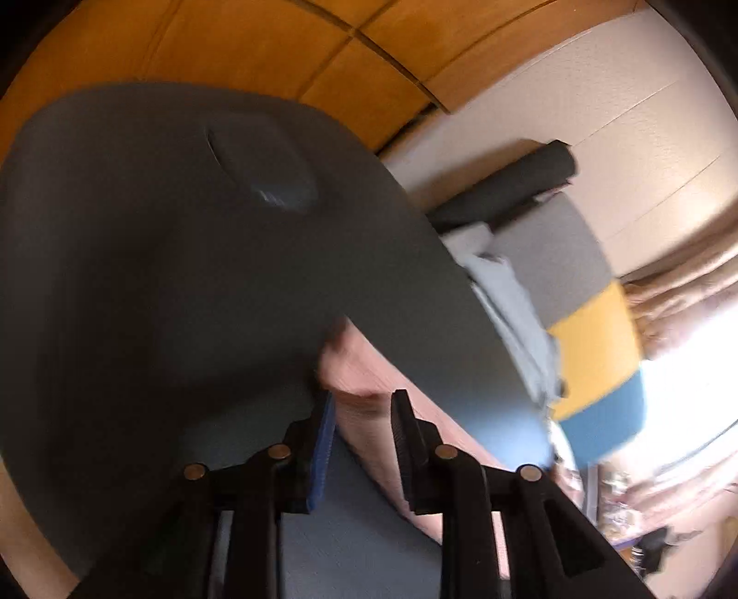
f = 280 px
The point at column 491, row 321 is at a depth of 42 cm.
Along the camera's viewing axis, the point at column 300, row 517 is 11 cm out.
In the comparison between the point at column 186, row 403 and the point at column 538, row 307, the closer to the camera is the point at column 186, row 403.
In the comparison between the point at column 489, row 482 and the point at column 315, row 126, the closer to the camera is the point at column 489, row 482.
